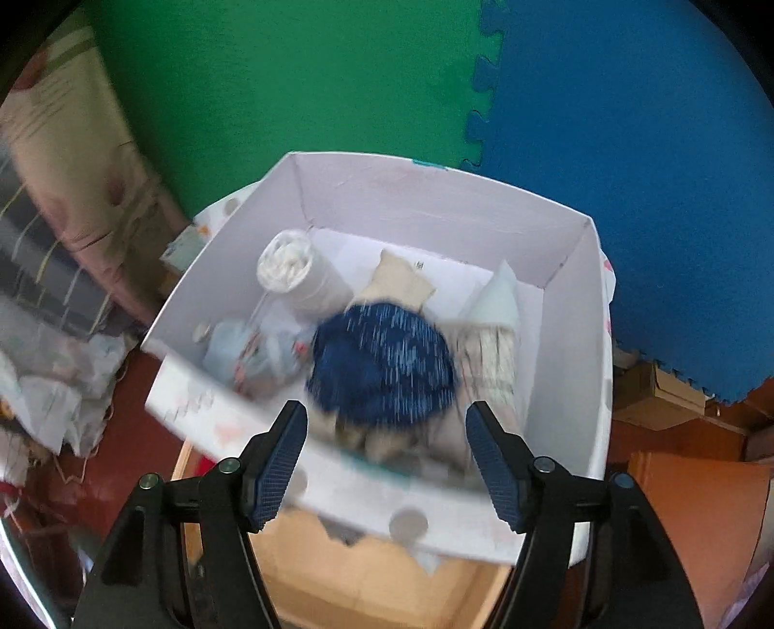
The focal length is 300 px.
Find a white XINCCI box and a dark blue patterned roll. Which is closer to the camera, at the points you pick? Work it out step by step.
White XINCCI box: pixel (458, 223), depth ≈ 25.8 cm
Dark blue patterned roll: pixel (382, 366), depth ≈ 15.3 cm
Depths: 15.3 < 25.8
Answer: dark blue patterned roll
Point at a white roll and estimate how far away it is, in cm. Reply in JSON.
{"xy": [294, 271], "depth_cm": 21.7}
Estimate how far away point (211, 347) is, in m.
0.225
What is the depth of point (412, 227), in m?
0.285
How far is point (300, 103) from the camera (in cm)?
30.4
